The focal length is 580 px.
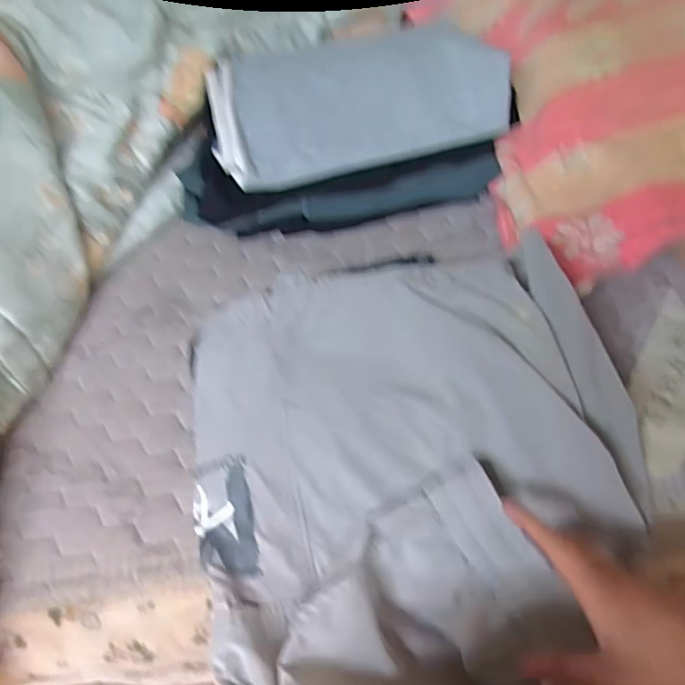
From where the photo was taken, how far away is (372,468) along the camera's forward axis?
442 millimetres

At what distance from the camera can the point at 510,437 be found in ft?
1.469

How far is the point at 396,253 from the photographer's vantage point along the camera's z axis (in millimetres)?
634

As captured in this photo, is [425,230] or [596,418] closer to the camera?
[596,418]

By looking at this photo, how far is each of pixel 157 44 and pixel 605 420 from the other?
59.7 cm

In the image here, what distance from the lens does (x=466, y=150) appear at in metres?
0.642

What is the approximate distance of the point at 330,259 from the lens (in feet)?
2.065

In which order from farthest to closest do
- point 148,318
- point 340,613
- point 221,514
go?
point 148,318 > point 221,514 > point 340,613

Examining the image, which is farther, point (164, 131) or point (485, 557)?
point (164, 131)

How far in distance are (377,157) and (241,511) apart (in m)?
0.399

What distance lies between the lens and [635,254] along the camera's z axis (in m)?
0.568

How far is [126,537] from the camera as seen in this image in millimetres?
468

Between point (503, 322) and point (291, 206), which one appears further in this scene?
point (291, 206)

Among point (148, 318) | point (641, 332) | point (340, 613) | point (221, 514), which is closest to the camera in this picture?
point (340, 613)

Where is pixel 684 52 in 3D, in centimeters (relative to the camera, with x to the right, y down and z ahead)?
(38.7, -32.8, 65.9)

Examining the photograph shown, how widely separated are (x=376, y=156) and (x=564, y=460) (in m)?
0.373

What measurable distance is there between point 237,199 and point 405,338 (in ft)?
0.888

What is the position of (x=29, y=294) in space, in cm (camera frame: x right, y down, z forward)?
(-29.6, -4.5, 55.0)

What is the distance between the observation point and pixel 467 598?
0.420 metres

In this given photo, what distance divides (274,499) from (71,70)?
53.8 cm

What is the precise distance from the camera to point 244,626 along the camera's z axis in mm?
395

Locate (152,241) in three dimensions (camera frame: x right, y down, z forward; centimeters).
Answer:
(-21.3, -11.4, 65.3)

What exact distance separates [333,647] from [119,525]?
20.4 cm
